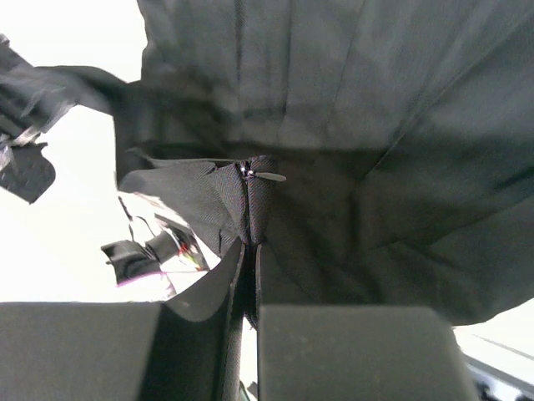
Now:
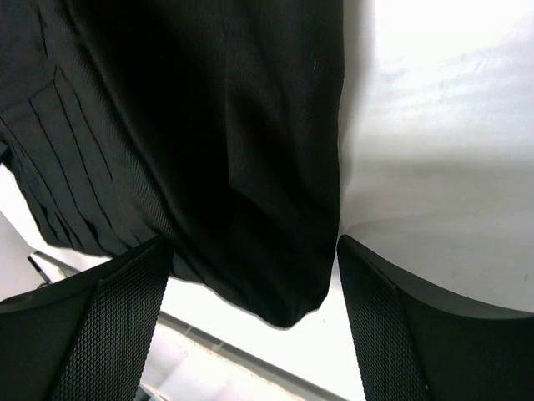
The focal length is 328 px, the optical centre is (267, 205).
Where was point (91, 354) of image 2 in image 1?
on the gripper
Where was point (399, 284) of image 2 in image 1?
on the gripper
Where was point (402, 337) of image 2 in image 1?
on the gripper
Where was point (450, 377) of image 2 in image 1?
on the gripper
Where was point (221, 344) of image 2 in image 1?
hidden
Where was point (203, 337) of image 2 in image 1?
hidden
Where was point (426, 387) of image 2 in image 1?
on the gripper
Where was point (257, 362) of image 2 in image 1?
hidden
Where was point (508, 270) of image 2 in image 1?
out of view
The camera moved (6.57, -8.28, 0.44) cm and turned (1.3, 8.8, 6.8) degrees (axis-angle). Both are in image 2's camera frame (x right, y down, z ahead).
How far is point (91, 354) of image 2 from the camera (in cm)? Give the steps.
In image 1: it moves with the camera, so can't triangulate
Depth ≈ 8.5 cm
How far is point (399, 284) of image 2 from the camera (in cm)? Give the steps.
In image 1: it moves with the camera, so can't triangulate
Depth ≈ 9.1 cm
